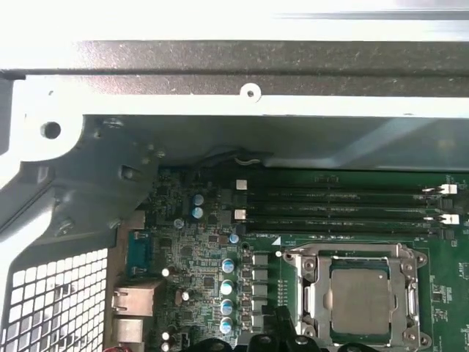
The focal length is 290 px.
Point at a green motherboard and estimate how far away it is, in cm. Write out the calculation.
Location: (227, 226)
Endpoints: (297, 329), (298, 170)
Apparent span = sqrt((298 - 297)**2 + (329 - 170)**2) = 159 px
Physical span ~ 11.2 cm
Depth = focal length * physical span / apparent span = 290 * 11.2 / 159 = 20.4 cm
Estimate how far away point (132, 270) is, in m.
0.204
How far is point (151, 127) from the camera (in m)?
0.129
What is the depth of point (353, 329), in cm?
19.5
